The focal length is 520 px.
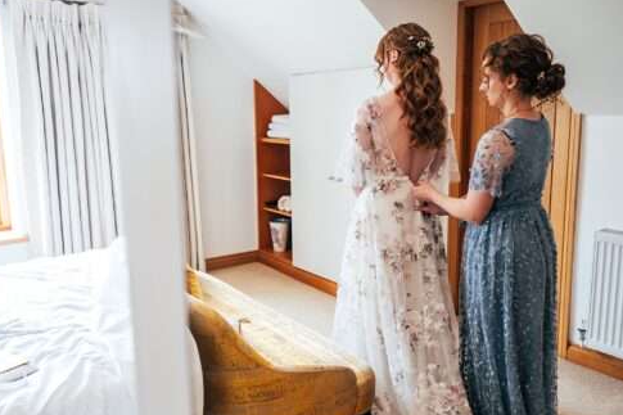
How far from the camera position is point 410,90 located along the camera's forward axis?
5.59ft

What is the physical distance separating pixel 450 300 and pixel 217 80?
2569 mm

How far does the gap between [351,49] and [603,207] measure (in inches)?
56.9

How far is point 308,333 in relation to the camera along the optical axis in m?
1.96

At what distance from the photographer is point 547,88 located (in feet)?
5.27

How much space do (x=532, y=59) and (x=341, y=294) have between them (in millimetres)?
1005

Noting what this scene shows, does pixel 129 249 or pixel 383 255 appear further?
pixel 383 255

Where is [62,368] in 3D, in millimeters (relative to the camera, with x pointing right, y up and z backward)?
(-708, -455, -1472)

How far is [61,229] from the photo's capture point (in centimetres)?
321

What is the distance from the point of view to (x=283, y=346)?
1.85 metres

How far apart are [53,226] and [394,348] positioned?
237cm

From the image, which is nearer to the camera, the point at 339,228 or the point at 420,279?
the point at 420,279

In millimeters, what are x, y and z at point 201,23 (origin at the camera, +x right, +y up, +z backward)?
(-752, 1251, -3495)

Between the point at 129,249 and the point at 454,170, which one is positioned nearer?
the point at 129,249

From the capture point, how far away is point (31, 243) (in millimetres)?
3210

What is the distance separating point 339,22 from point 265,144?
1533mm

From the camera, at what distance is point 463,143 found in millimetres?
2813

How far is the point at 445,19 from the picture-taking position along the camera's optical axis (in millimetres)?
2679

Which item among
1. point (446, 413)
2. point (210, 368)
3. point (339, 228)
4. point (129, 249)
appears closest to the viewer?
point (129, 249)

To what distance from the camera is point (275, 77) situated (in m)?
3.65

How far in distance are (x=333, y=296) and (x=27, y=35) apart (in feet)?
7.96

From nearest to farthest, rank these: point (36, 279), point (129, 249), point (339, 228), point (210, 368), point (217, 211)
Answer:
point (129, 249), point (210, 368), point (36, 279), point (339, 228), point (217, 211)

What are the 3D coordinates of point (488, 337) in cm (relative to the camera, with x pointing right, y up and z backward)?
(57, -42, -173)
